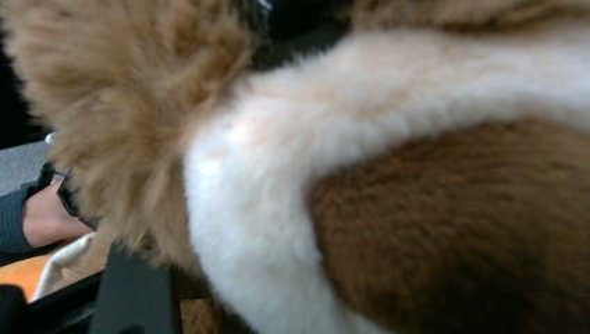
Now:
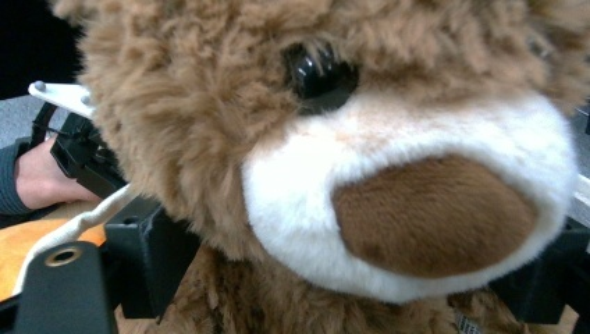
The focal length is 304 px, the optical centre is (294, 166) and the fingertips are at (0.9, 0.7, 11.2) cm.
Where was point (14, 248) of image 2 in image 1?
[21, 280]
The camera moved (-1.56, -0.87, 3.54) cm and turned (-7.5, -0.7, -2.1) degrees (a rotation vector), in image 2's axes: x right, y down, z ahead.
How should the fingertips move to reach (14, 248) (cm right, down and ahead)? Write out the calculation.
Match in image 1: (21, 280)
Lens distortion: small
Without the rotation = (21, 280) rotated by (7.5, 0.7, 2.1) degrees = (34, 226)
Shift in y = 226 - 248 = -22 px
Pixels from centre = 226 - 166 = 60 px
Depth = (focal length * move down - pixels from centre * move ahead) / shift = (304 * (-0.87) - 60 * 3.54) / (-22) = (-264.48 - 212.4) / (-22) = -476.88 / (-22) = 21.7 cm
Right of the camera ~ -20.2 cm
Down from the camera ~ 5.9 cm
From the fingertips = (right, down, depth) - fingertips = (-20.2, 5.9, 21.7) - (0.9, 0.7, 11.2) = (-21.1, 5.2, 10.5) cm
Between the fingers? no
